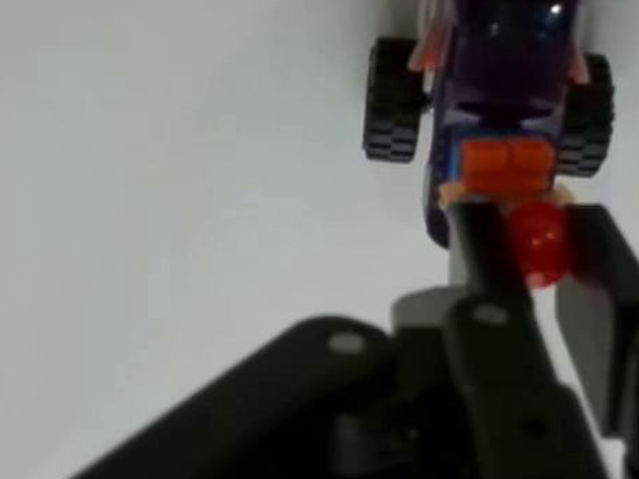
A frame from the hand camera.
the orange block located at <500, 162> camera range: 177mm.
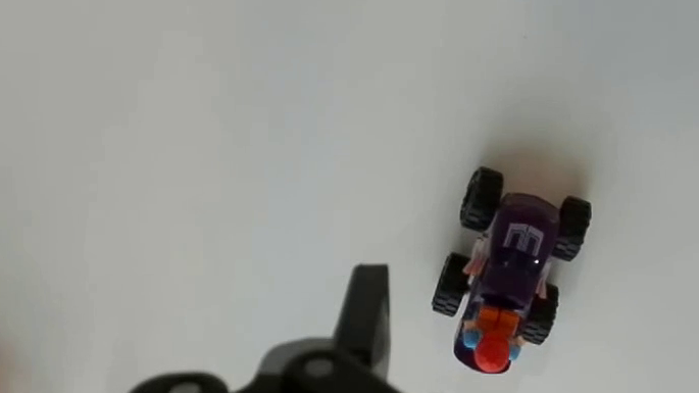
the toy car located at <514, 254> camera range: 284mm.
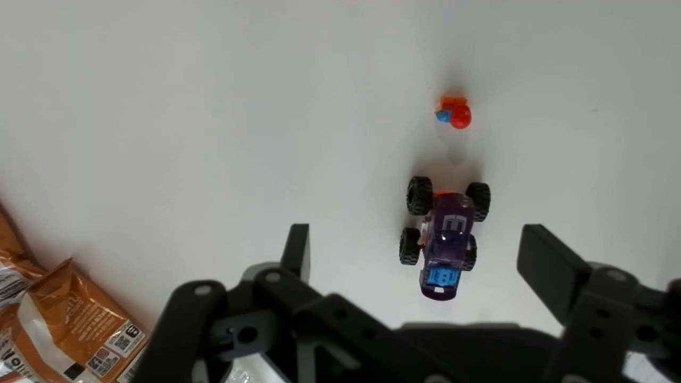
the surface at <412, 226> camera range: 291mm.
